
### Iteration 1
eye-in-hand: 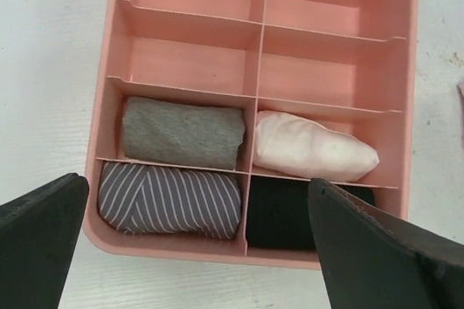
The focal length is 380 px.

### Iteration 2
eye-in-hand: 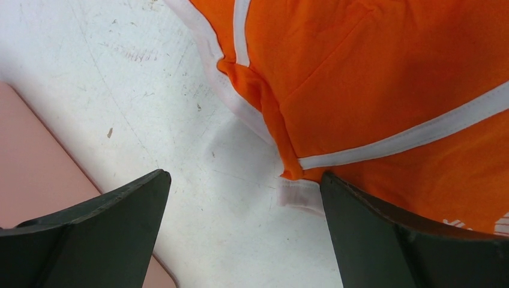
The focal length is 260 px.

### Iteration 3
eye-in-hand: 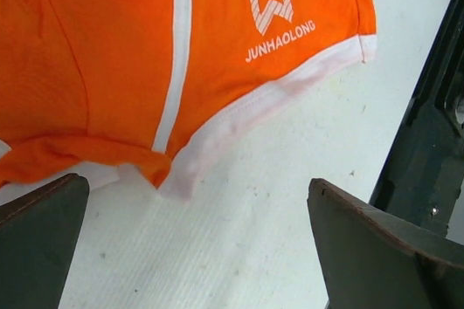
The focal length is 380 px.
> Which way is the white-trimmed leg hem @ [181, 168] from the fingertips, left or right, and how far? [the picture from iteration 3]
Left 0.9cm.
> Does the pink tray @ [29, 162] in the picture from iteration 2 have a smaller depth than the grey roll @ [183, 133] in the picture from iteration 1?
Yes.
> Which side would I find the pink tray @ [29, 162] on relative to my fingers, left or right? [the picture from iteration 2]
Left.
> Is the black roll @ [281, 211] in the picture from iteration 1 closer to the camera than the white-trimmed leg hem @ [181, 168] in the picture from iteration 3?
No.
